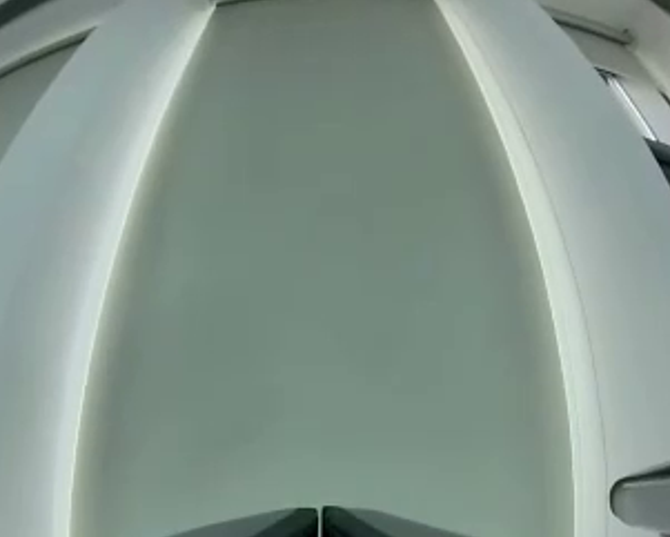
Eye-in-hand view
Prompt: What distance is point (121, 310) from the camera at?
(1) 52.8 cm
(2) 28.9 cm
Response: (1)

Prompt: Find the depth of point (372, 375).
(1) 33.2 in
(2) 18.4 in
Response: (2)

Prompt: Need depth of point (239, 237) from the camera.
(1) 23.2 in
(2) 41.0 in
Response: (1)

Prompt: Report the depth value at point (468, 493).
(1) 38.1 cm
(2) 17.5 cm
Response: (1)

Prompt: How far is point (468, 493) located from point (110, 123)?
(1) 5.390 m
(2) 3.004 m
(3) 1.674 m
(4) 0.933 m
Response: (4)

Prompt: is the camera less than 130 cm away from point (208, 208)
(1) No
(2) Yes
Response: (2)

